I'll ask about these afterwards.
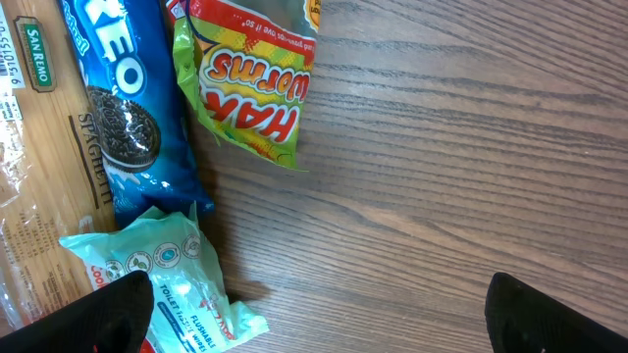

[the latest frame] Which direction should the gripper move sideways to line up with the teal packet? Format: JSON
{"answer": "left"}
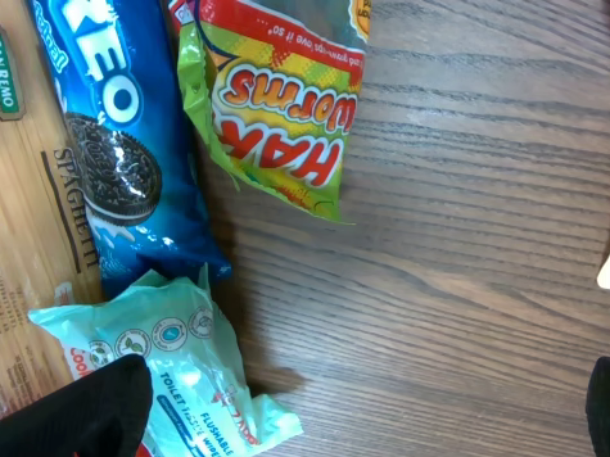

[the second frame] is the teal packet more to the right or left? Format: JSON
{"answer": "left"}
